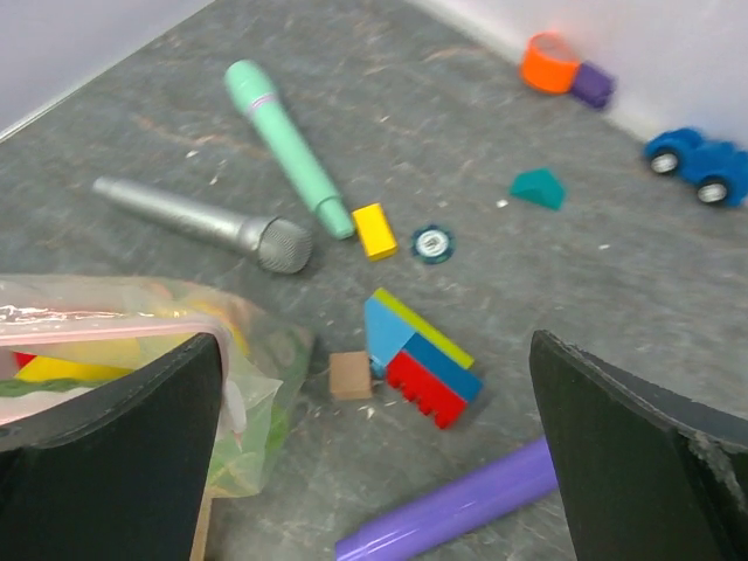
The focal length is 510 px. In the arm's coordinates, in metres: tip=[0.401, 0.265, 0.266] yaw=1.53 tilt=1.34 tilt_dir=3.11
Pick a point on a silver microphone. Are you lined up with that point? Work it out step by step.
Silver microphone: at (270, 239)
Where the gripper would land, going straight down: (414, 453)
Error right in the image ≈ -0.115 m
Error up in the image ≈ 0.168 m
Image right, in the arm's axes = (cos(yaw), sin(yaw)) = (cos(1.53), sin(1.53)) = (0.041, 0.999)
Image up, in the arm's axes = (-sin(yaw), cos(yaw)) = (-0.999, 0.041)
Move = error right · image right + error up · image up = -0.115 · (0.041, 0.999) + 0.168 · (-0.999, 0.041) = (-0.173, -0.108) m
New position = tip + move = (0.401, 0.265) + (-0.173, -0.108) = (0.228, 0.157) m
Distance to move = √((-0.173)² + (-0.108)²) = 0.204 m
Lined up (within 0.02 m)? 0.204 ≥ 0.02, so no
